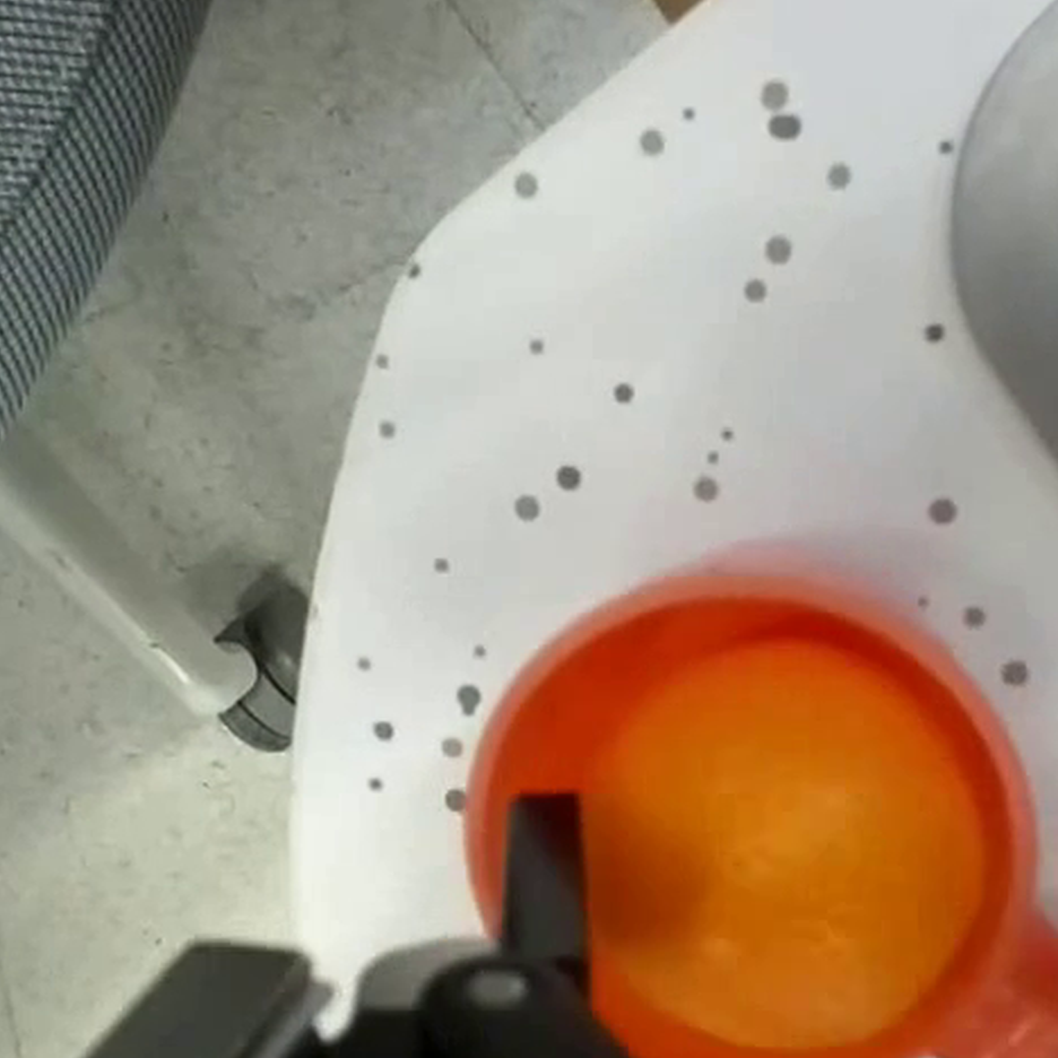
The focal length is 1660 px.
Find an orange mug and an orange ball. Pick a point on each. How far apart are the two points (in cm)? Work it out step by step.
Orange mug: at (1009, 1016), depth ~ 18.6 cm
Orange ball: at (787, 864), depth ~ 18.1 cm
Difference in the image plane ~ 3.1 cm
Depth difference = 18.6 - 18.1 = 0.5 cm
Distance = sqrt(difference in the image plane**2 + depth difference**2) = sqrt(3.1**2 + 0.5**2) = 3.1 cm
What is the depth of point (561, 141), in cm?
19.2
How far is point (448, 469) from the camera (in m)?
0.207
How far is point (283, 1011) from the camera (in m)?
0.119
